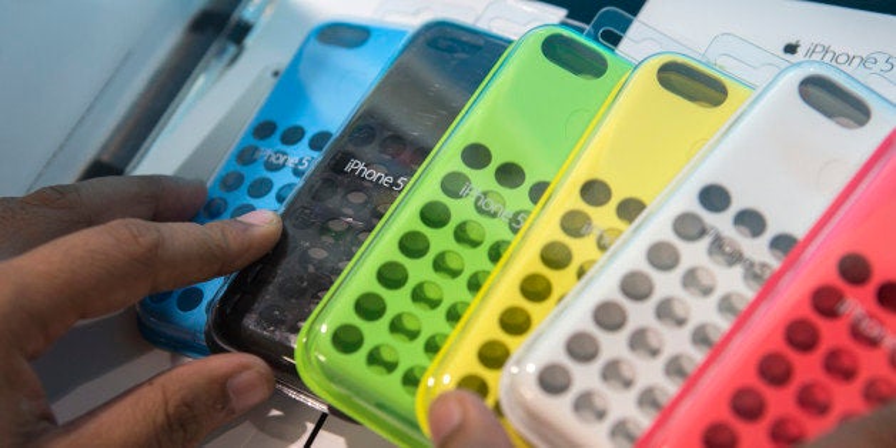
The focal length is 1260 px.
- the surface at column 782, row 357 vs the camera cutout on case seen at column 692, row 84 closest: The surface at column 782, row 357.
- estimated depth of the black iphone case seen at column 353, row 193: 37 cm.
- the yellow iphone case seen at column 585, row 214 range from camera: 33 cm.
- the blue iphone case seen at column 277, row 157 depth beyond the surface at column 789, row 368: 12 cm.
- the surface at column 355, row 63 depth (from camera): 42 cm.
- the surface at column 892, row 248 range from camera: 29 cm.
